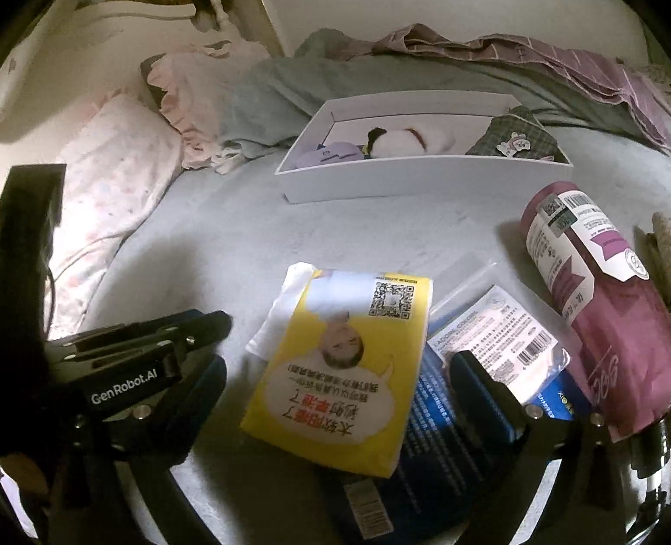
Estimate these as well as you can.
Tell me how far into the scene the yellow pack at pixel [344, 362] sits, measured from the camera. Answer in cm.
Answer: 10.7cm
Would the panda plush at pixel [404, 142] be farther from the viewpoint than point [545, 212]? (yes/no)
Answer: yes
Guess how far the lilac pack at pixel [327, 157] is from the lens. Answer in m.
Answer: 0.240m
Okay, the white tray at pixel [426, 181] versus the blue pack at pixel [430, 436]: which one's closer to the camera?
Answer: the blue pack
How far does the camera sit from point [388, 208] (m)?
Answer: 0.206m
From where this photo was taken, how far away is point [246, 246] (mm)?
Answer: 231mm
